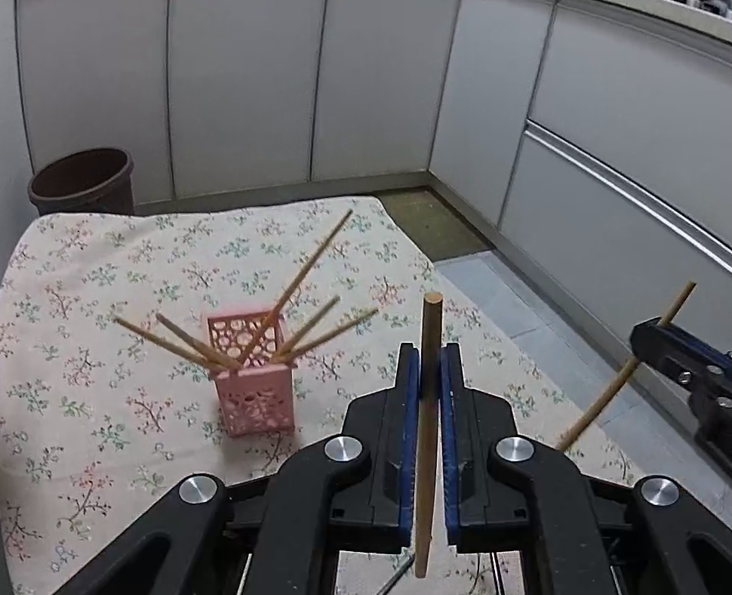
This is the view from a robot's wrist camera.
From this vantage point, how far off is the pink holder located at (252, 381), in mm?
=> roughly 380 mm
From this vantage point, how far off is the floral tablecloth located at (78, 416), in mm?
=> roughly 409 mm
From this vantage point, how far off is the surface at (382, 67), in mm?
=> roughly 1175 mm
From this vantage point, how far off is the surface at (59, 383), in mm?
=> roughly 430 mm
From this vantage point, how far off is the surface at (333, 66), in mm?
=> roughly 1120 mm
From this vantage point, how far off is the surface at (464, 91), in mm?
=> roughly 1200 mm
